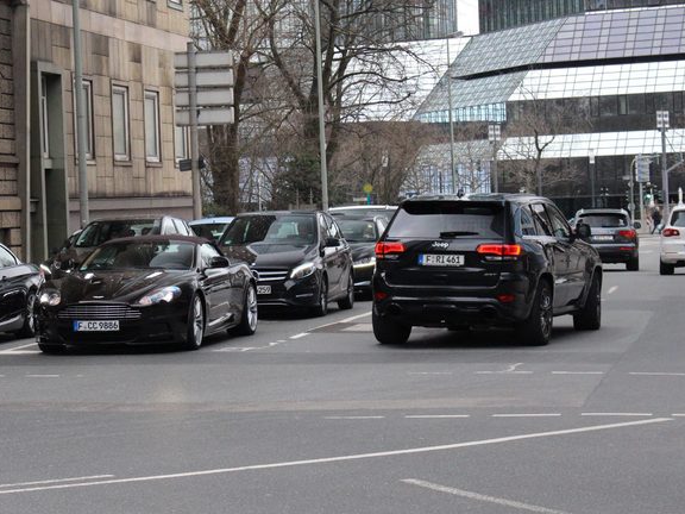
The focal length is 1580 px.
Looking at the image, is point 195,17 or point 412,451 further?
point 195,17

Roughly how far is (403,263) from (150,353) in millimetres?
3096

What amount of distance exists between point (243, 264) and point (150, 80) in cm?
2350

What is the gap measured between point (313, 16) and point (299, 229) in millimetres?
28927

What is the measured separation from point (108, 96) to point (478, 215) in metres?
24.1

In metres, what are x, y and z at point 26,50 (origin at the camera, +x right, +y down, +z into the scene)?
(-7.01, -4.58, 35.11)

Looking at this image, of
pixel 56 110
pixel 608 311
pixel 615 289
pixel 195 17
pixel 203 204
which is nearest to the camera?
pixel 608 311

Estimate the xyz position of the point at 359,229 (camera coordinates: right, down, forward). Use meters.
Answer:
(0.33, -0.53, 30.19)

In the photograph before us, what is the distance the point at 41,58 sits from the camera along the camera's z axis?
36.8 meters

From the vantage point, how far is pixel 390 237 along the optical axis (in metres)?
17.8

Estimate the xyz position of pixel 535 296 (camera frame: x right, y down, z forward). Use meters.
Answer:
(2.14, 0.44, 17.58)

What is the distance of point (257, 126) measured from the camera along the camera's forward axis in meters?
57.5

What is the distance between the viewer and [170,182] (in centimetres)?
4481

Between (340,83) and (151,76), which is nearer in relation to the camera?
(151,76)

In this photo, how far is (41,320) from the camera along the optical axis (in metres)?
18.0

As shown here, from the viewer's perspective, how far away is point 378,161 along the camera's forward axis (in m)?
74.9

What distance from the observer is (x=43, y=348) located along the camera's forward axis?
18.3 m

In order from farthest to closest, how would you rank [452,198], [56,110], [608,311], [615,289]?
[56,110] > [615,289] > [608,311] > [452,198]

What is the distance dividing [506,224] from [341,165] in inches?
2305

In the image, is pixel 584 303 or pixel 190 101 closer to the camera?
pixel 584 303

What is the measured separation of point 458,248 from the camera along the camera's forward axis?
17.3 metres

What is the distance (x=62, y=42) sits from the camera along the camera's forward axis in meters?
38.2

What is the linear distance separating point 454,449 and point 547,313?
8418 millimetres
